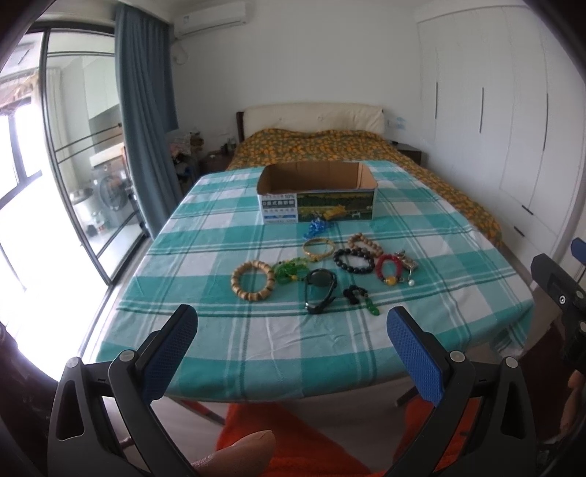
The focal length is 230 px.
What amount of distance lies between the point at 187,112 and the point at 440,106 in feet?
10.104

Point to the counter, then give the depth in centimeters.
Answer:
(205,352), 28.1 centimeters

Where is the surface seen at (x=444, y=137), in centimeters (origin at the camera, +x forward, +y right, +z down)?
(200.1, 181.9, -124.9)

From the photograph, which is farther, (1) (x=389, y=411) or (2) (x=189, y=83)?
(2) (x=189, y=83)

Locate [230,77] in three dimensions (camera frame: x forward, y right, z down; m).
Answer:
(2.044, -0.700, -1.919)

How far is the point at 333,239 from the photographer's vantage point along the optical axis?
484 millimetres

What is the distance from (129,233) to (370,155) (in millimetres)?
2482

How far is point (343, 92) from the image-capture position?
2.218 meters

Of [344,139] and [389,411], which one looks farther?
[344,139]

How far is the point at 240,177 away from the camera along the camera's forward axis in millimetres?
867

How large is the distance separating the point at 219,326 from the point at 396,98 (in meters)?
3.118

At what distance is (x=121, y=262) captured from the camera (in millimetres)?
1590

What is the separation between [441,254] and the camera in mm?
411

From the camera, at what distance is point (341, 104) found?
87.11 inches

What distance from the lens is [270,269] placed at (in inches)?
15.59

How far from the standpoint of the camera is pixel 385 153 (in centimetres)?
203.5

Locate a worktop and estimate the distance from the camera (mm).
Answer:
(227, 352), 283 mm

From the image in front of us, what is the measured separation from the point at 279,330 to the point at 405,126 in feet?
10.270

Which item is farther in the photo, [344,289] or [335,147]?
[335,147]
